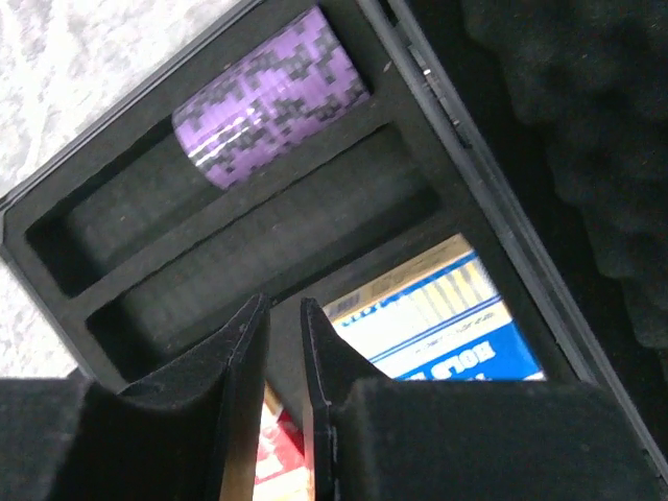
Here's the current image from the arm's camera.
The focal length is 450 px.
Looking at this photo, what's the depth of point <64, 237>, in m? 0.222m
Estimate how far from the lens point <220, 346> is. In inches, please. 3.8in
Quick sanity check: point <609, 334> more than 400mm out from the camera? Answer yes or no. No
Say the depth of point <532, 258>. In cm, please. 17.9cm
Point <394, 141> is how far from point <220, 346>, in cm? 12.9cm
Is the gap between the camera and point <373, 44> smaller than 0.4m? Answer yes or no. Yes
